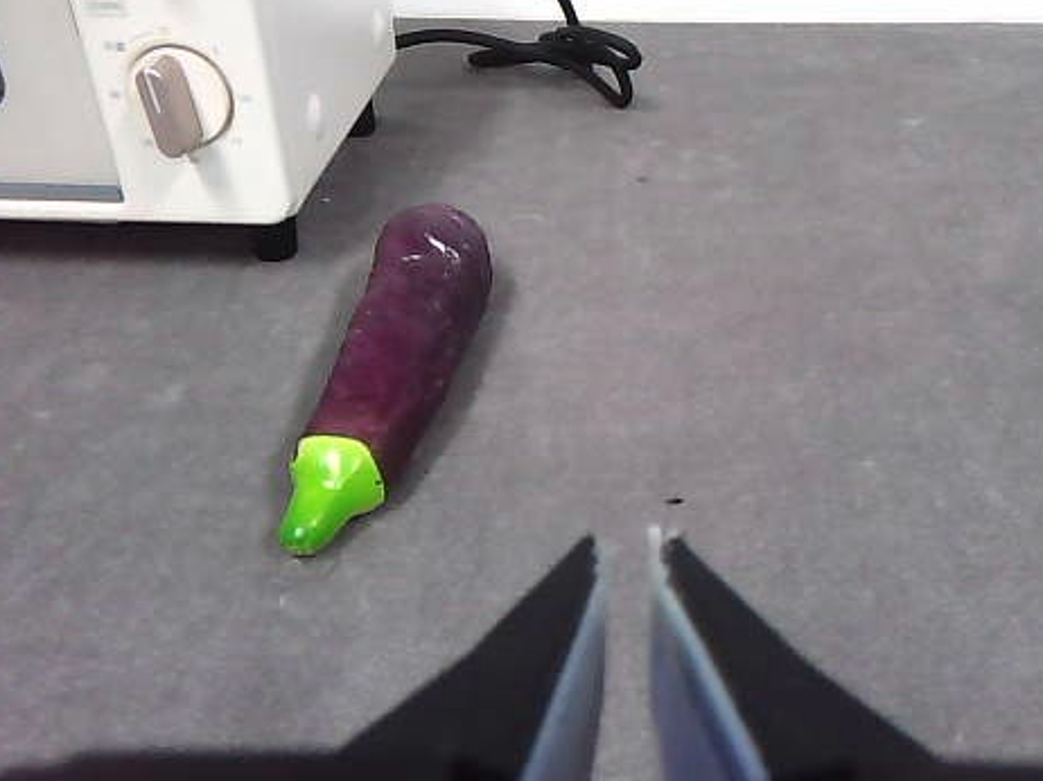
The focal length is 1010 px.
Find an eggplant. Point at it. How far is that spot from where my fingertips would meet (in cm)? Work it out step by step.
Where the fingertips would meet: at (640, 558), depth ≈ 13.4 cm
Eggplant: at (425, 299), depth ≈ 34.1 cm
Forward = object depth - fingertip depth = 34.1 - 13.4 = 20.7 cm
Right of the fingertips ≈ -7.2 cm
Down from the fingertips ≈ -4.7 cm
Straight-line distance = √(forward² + right² + down²) = √(20.7² + (-7.2)² + (-4.7)²) = 22.4 cm
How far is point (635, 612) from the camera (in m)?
0.274
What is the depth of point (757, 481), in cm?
32.1
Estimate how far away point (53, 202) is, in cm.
39.2
